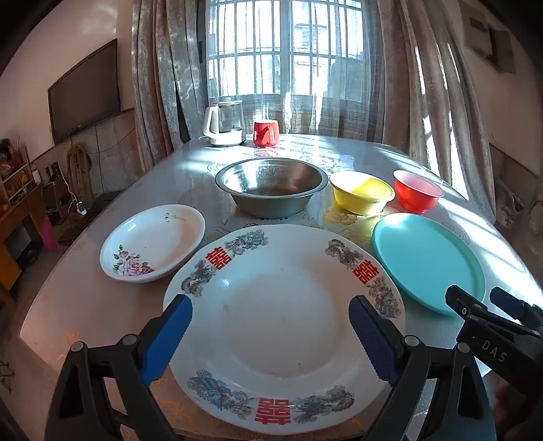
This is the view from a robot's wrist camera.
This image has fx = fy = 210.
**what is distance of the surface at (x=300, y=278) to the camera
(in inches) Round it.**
Around 8 inches

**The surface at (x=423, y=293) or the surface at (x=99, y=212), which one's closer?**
The surface at (x=423, y=293)

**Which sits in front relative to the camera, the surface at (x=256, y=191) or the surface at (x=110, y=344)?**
The surface at (x=110, y=344)

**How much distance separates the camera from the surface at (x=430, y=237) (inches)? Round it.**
Around 11 inches

